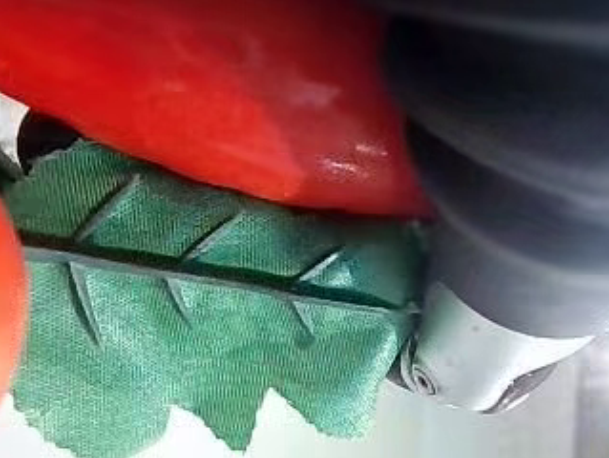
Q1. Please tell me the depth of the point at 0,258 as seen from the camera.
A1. 7.1 cm.

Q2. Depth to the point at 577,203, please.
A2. 6.6 cm.

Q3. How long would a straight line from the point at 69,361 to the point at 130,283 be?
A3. 1.6 cm.

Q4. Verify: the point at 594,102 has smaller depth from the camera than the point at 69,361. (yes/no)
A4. Yes.

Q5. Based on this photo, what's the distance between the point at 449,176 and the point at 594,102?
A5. 1.9 cm.

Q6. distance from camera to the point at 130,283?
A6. 8.8 cm.

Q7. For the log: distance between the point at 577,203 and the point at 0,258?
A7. 6.8 cm.

